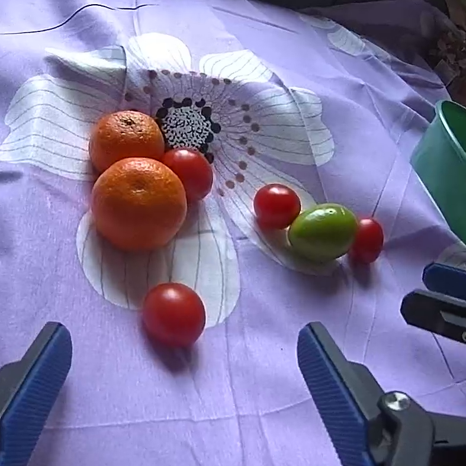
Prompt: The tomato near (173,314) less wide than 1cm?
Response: No.

